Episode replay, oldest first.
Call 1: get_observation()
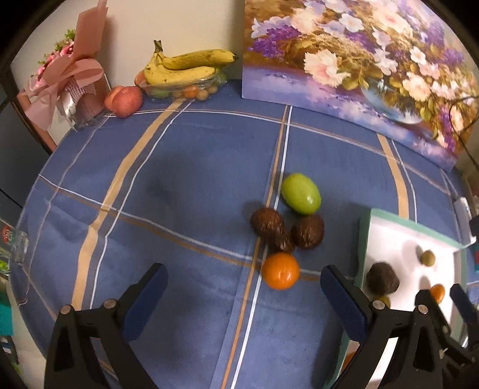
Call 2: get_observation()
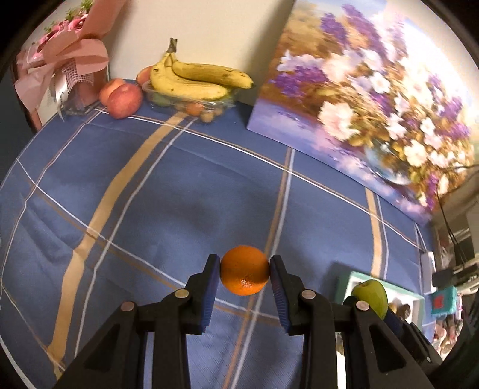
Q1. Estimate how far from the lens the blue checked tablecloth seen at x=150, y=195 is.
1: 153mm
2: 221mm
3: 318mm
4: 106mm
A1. 2

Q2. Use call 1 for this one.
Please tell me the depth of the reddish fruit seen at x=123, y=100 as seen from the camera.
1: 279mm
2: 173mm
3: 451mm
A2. 1

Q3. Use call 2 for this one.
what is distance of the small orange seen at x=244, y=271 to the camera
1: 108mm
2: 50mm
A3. 1

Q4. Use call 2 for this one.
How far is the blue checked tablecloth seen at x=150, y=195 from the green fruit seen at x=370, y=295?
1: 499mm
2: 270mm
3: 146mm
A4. 2

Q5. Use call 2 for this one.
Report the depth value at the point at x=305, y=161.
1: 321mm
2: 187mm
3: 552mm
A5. 1

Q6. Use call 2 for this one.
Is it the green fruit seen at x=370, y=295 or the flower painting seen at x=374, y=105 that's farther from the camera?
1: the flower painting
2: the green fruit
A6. 1

